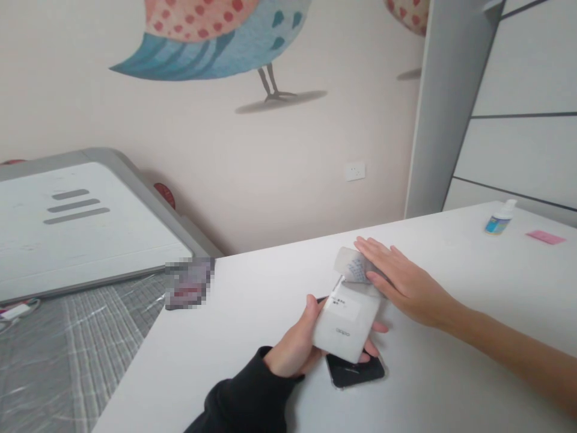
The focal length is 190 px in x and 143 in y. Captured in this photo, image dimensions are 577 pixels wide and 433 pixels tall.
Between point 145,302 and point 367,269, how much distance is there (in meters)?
0.80

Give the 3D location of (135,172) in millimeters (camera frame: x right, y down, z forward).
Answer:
(-454, -174, 615)

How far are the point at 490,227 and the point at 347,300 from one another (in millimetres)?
398

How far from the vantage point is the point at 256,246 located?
3.240 ft

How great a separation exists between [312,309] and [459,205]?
0.83 meters

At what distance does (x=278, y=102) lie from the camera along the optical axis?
0.65 metres

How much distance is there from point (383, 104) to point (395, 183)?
0.41 metres

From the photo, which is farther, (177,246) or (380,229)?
(177,246)

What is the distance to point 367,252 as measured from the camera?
0.895 feet

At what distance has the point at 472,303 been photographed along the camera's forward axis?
1.149ft

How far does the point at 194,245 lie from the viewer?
31.41 inches

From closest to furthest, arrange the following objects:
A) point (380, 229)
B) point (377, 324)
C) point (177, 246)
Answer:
point (377, 324) < point (380, 229) < point (177, 246)

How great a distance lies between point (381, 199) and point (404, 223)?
1.466 feet

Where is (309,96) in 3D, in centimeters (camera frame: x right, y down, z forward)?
(7.3, -51.7, 62.9)

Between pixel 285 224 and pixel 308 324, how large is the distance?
2.437 ft

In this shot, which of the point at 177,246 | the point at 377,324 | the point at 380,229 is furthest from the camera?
the point at 177,246

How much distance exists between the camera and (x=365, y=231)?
0.49m

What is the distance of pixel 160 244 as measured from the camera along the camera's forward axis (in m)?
0.77

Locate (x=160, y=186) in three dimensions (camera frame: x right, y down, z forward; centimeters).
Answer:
(-48.2, -14.6, 77.1)

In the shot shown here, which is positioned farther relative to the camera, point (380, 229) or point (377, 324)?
point (380, 229)

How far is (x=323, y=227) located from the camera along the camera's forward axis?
3.108 feet

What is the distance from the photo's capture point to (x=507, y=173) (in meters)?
0.54
